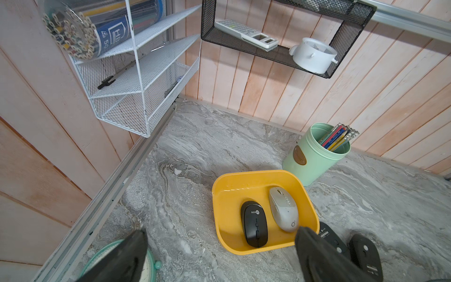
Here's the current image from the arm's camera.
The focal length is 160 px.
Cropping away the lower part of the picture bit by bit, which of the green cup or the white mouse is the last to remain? the green cup
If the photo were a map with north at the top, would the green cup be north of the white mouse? yes
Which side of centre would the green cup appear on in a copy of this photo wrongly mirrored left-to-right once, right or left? left
